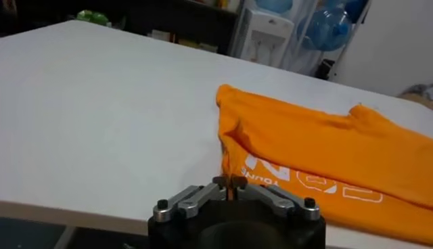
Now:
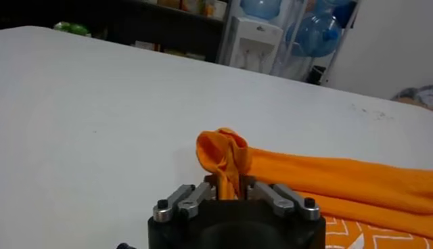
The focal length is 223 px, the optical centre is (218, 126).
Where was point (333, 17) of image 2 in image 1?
[345, 13]
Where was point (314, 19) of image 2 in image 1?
[325, 13]
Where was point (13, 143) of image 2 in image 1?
[96, 114]
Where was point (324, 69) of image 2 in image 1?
[333, 63]
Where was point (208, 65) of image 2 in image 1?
[224, 58]
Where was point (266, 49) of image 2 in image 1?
[277, 41]
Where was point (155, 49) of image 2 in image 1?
[171, 39]
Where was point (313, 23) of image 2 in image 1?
[324, 17]
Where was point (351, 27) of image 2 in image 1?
[362, 22]
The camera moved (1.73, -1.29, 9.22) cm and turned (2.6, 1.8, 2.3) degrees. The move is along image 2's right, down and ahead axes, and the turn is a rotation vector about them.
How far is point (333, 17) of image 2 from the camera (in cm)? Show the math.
In image 1: (345, 13)
Lens distortion: small
With the camera's turn undone = (345, 13) rotated by (-2.6, -1.8, -2.3) degrees = (329, 23)
Disparity in y = 23 − 17 = 6 px, too small to triangulate
Estimated depth ≈ 150.3 cm
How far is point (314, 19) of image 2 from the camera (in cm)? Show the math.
In image 1: (325, 13)
Lens distortion: small
With the camera's turn undone = (325, 13) rotated by (-2.6, -1.8, -2.3) degrees = (310, 23)
Disparity in x = 310 − 314 = -4 px, too small to triangulate
Estimated depth ≈ 148.0 cm
